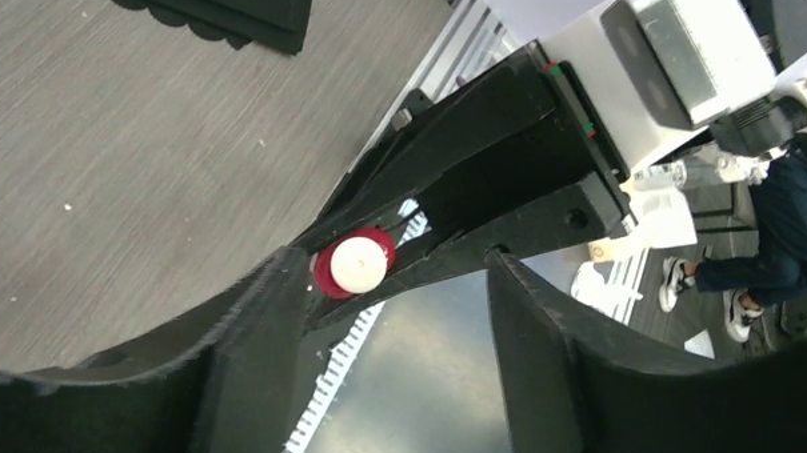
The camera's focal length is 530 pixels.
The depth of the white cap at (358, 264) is 18.4 cm.
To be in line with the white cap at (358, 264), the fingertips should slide 1.4 cm left.
